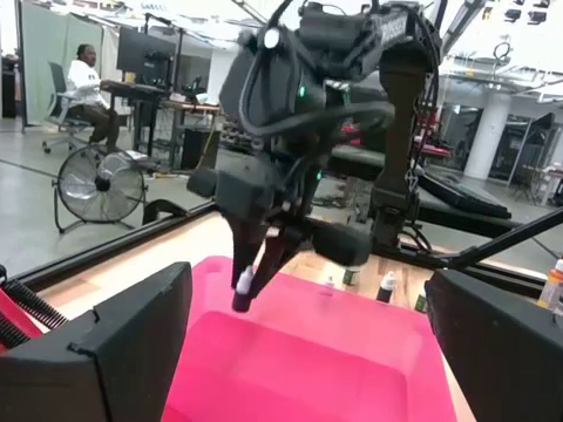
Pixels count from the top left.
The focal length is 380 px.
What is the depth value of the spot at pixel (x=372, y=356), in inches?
About 17.3 in

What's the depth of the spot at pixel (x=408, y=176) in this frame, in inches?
About 28.8 in

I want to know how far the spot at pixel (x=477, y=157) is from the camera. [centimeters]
About 471.5 cm

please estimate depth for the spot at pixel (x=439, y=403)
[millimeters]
About 314 mm

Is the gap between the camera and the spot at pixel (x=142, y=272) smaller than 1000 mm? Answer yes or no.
Yes

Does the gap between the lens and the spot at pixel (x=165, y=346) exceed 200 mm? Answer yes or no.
No

